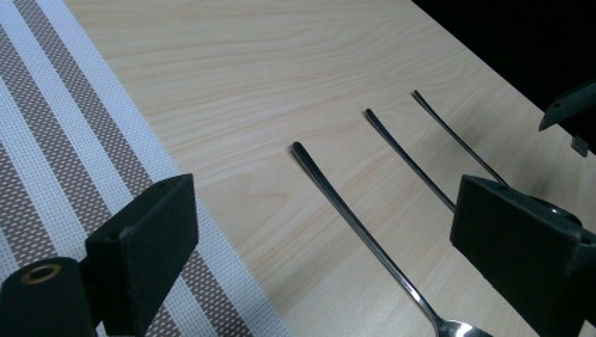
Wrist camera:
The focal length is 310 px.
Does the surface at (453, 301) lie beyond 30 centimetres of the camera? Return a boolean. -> false
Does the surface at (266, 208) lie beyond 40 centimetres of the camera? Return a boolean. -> false
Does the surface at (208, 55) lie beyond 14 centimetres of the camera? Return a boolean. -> true
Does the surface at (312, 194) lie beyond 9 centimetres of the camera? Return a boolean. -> true
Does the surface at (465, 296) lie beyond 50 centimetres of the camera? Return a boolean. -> false
